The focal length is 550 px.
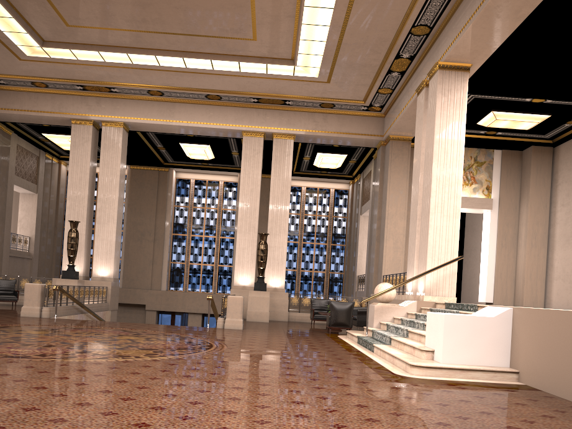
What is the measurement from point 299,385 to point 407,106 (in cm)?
1190

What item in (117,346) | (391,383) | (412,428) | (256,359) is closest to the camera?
(412,428)

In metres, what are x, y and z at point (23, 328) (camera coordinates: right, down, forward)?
(-4.94, 2.13, 10.12)

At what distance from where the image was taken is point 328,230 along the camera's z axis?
2616 centimetres

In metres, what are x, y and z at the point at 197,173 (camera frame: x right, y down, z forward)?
(-4.17, -1.91, 26.32)

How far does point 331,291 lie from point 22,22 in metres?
16.6

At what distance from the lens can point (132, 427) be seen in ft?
11.6

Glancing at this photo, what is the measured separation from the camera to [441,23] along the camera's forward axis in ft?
42.5

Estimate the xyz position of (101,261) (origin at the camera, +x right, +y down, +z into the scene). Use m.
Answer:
(-6.21, 1.56, 18.37)

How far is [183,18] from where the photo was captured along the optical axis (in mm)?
13960

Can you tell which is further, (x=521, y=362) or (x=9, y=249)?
(x=9, y=249)

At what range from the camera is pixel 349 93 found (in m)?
17.8

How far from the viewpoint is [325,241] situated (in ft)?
85.6

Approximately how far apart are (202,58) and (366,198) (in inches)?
382

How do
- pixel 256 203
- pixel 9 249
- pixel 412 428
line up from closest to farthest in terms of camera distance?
pixel 412 428
pixel 256 203
pixel 9 249

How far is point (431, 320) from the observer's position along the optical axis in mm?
7771

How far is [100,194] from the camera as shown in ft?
61.3

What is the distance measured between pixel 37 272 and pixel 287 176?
12.2 metres

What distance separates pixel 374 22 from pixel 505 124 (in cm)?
580

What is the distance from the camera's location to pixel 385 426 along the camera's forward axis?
401 cm

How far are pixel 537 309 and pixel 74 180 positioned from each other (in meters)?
16.0

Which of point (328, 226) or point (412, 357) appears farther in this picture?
point (328, 226)

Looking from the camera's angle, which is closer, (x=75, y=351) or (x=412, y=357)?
(x=75, y=351)
